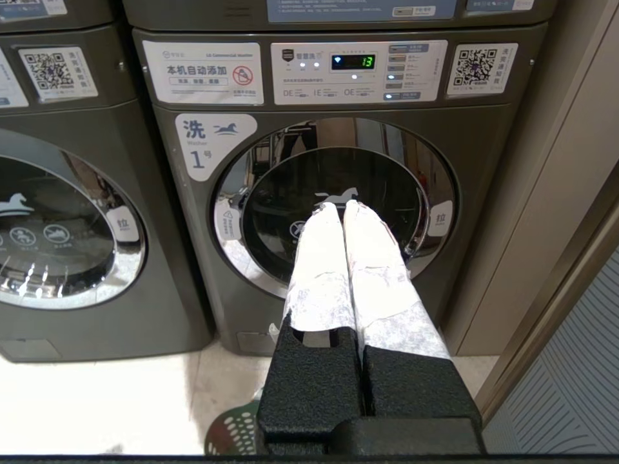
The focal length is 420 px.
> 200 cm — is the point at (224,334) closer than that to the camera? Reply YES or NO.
YES
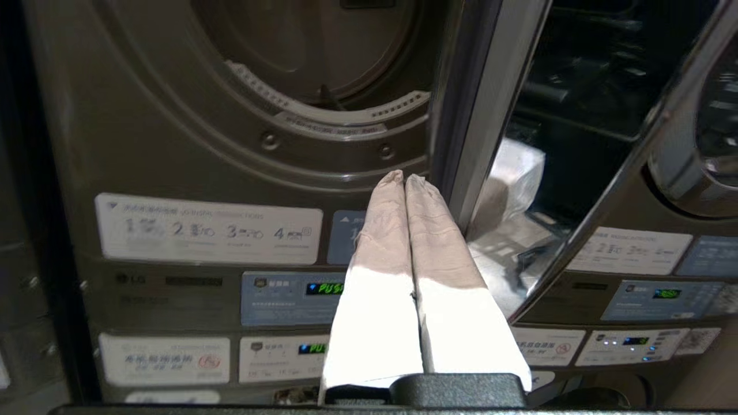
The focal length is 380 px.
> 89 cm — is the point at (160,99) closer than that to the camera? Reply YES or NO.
YES
